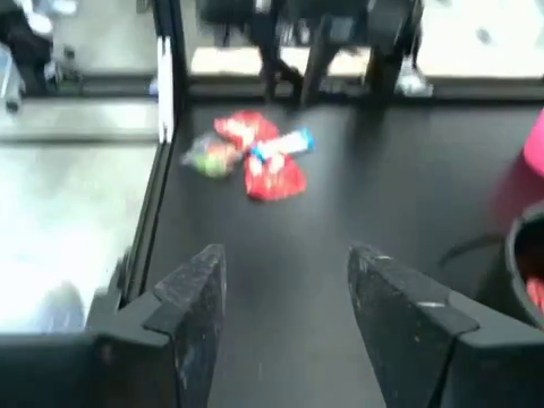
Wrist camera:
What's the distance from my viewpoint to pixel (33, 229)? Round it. 139 centimeters
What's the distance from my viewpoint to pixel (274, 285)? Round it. 41 centimeters
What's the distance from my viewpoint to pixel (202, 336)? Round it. 7 centimeters
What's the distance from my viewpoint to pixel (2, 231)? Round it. 138 centimeters
